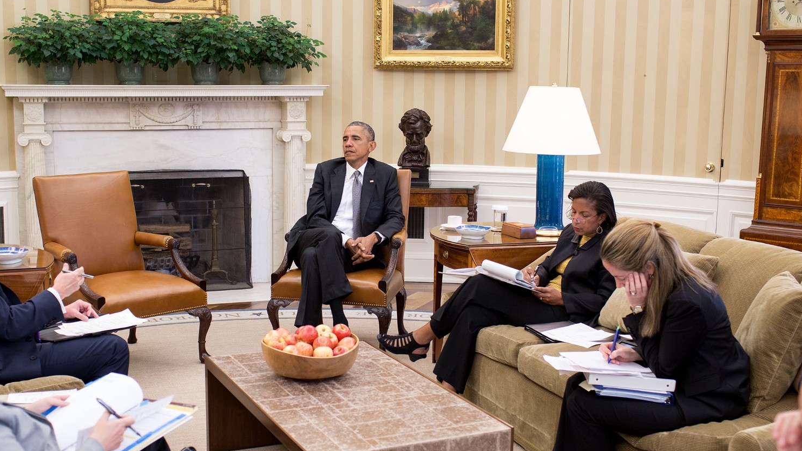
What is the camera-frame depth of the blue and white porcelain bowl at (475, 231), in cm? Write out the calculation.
Edges: (455, 227), (490, 231)
Real size across the view ≈ 21.1 cm
Size in pixels = √((490 - 455)² + (231 - 227)²) = 35 px
Focal length ≈ 920 px
Distance from the camera = focal length · real size / size in pixels = 920 · 21.1 / 35 = 554.6 cm
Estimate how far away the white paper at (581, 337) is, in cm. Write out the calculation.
Edges: (542, 332), (613, 333)
Real size across the view ≈ 32.6 cm
Size in pixels = √((613 - 542)² + (333 - 332)²) = 71 px
Distance from the camera = focal length · real size / size in pixels = 920 · 32.6 / 71 = 422.4 cm
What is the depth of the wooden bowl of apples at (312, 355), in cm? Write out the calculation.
Edges: (261, 349), (358, 344)
Real size across the view ≈ 38.9 cm
Size in pixels = √((358 - 261)² + (349 - 344)²) = 97 px
Distance from the camera = focal length · real size / size in pixels = 920 · 38.9 / 97 = 368.9 cm
